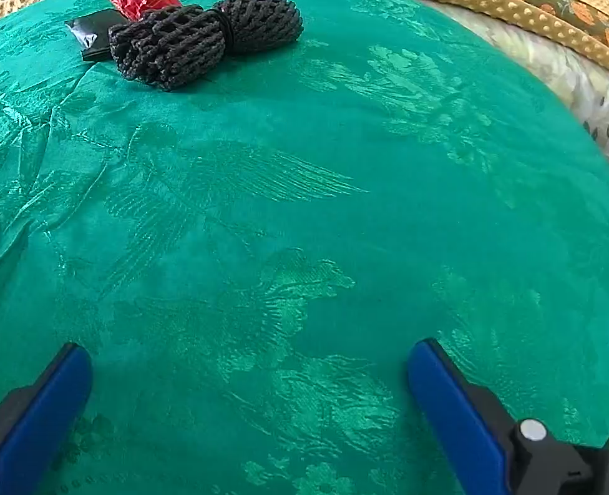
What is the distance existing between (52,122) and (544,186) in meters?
0.267

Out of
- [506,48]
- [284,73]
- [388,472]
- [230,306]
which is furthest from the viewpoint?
[506,48]

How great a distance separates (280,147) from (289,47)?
0.365 ft

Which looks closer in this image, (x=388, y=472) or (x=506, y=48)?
(x=388, y=472)

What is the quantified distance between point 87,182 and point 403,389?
145 mm

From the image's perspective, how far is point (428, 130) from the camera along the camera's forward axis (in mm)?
188

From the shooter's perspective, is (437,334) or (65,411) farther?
(437,334)

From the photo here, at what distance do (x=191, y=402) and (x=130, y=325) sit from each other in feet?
0.105

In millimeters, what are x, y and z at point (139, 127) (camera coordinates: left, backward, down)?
(79, -167, -59)

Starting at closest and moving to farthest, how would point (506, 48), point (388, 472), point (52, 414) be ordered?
1. point (52, 414)
2. point (388, 472)
3. point (506, 48)

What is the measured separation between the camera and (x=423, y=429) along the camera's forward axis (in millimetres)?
101

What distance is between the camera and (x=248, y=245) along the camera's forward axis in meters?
0.133

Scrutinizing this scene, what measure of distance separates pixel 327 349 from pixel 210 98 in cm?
14.2

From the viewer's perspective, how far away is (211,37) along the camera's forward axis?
18.3 centimetres

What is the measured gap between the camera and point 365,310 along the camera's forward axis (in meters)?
0.123

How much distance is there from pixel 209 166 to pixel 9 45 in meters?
0.291

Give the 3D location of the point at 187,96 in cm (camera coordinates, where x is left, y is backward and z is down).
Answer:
(6.0, -18.6, -8.1)

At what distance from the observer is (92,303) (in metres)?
0.111

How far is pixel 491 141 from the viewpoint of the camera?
0.192 m

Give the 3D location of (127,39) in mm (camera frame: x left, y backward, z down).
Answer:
(90, -166, -111)

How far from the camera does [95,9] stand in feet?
0.921

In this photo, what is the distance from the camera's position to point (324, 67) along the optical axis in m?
0.217
